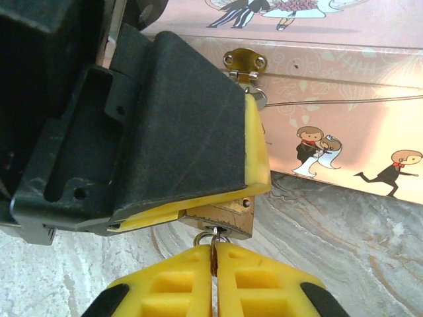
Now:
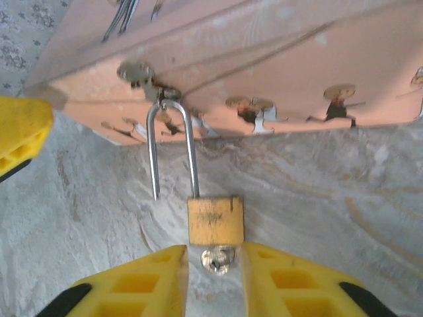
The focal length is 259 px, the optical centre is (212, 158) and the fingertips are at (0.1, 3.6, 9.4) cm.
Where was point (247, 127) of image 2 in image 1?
[292, 164]
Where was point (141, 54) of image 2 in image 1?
[267, 49]
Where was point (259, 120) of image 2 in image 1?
[311, 160]
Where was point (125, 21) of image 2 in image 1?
[239, 23]
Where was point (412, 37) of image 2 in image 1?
out of view
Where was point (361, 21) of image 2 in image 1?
out of view
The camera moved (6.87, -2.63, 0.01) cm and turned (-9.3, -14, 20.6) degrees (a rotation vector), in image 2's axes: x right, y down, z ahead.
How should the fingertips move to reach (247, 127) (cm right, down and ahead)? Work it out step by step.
Same point in image 1: (292, 164)
Lens distortion: small
Without the rotation = (292, 164) rotated by (9.3, 14, -20.6) degrees = (358, 76)
Parallax in x = 358 − 247 = 111 px
Pixels from centre = 358 − 212 = 146 px
Depth = (focal length × move right − pixels from centre × move ahead) / parallax = (259 × 6.87 − 146 × 0.01) / 111 = (1779.33 − 1.46) / 111 = 1777.87 / 111 = 16.0 cm
Right of the camera = (x − centre x) × depth / focal length = (247 − 212) × 16.0 / 259 = 2.2 cm
Down from the camera = (y − centre y) × depth / focal length = (127 − 158) × 16.0 / 259 = -1.9 cm
Offset = (right, down, depth) − fingertips = (2.2, -1.9, 16.0) − (0.1, 3.6, 9.4) = (2.1, -5.5, 6.6) cm
Would the fingertips close on that exact spot? no
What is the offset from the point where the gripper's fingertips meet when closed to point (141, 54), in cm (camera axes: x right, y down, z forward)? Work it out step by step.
Same point in image 1: (267, 49)
Lens distortion: small
Without the rotation = (267, 49) rotated by (9.3, 14, -20.6) degrees = (286, -42)
Parallax in x = 286 − 141 = 145 px
Pixels from centre = 286 − 212 = 74 px
Depth = (focal length × move right − pixels from centre × move ahead) / parallax = (259 × 6.87 − 74 × 0.01) / 145 = (1779.33 − 0.74) / 145 = 1778.59 / 145 = 12.3 cm
Right of the camera = (x − centre x) × depth / focal length = (141 − 212) × 12.3 / 259 = -3.4 cm
Down from the camera = (y − centre y) × depth / focal length = (54 − 158) × 12.3 / 259 = -4.9 cm
Offset = (right, down, depth) − fingertips = (-3.4, -4.9, 12.3) − (0.1, 3.6, 9.4) = (-3.5, -8.5, 2.9) cm
Would the fingertips close on that exact spot? no
